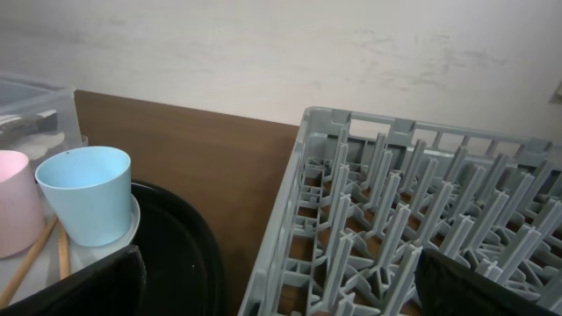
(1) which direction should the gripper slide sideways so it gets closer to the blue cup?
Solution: left
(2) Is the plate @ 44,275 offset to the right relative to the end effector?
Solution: No.
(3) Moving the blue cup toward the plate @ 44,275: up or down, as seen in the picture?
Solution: down
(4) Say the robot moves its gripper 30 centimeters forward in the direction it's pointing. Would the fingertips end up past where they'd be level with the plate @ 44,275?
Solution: Yes.
